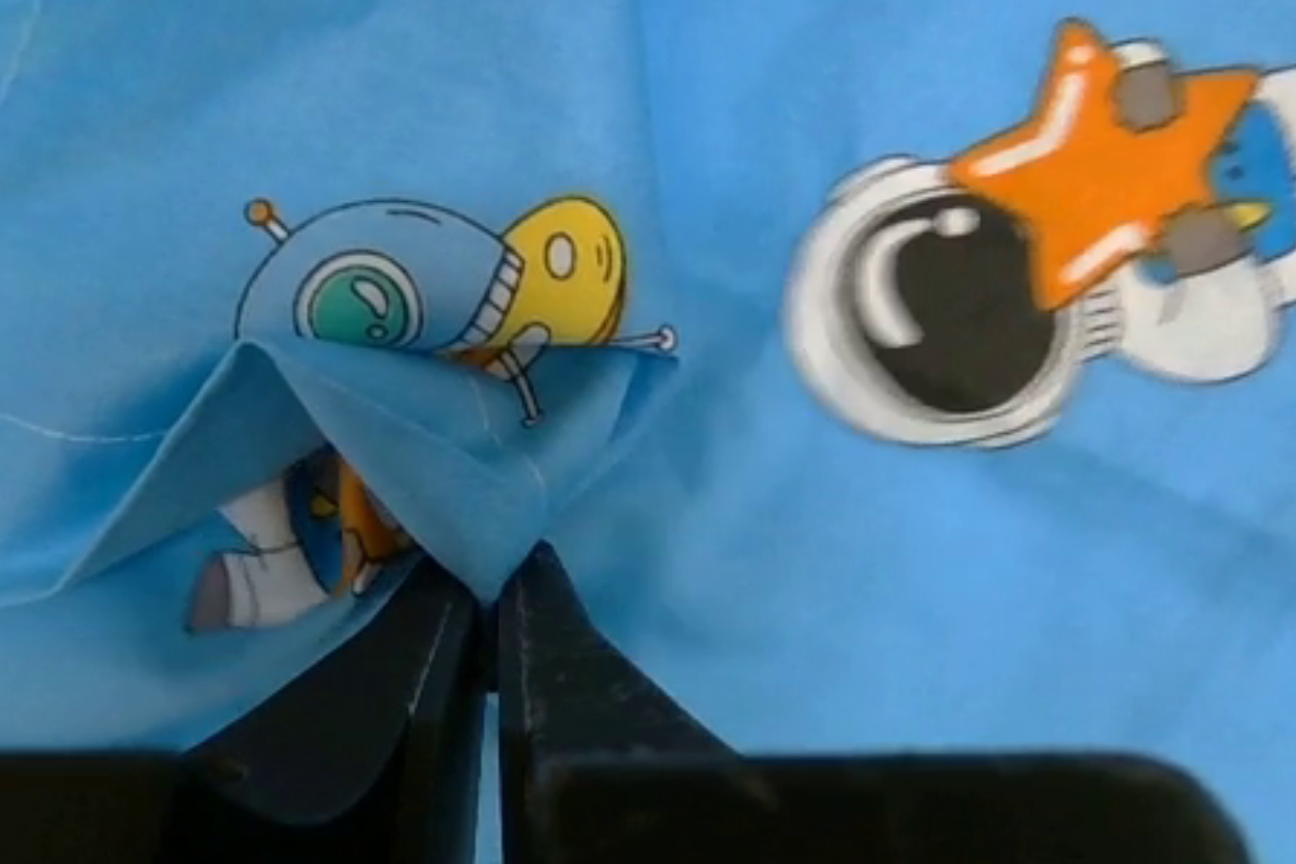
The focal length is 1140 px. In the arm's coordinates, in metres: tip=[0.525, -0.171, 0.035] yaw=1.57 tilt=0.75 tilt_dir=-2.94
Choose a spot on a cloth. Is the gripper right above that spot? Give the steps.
Cloth: pixel (987, 76)
Going straight down, the gripper lands at: (491, 557)
Offset right in the image ≈ 0.059 m
Offset up in the image ≈ 0.059 m
Image right, in the arm's axes = (cos(yaw), sin(yaw)) = (cos(1.57), sin(1.57)) = (0.001, 1.000)
Image up, in the arm's axes = (-sin(yaw), cos(yaw)) = (-1.000, 0.001)
Move = offset right × image right + offset up × image up = 0.059 × (0.001, 1.000) + 0.059 × (-1.000, 0.001) = (-0.059, 0.059) m
Target = tip + move = (0.525, -0.171) + (-0.059, 0.059) = (0.466, -0.112) m
Length of the move = √((-0.059)² + 0.059²) = 0.083 m
Lined up (within 0.02 m)? 0.083 ≥ 0.02, so no
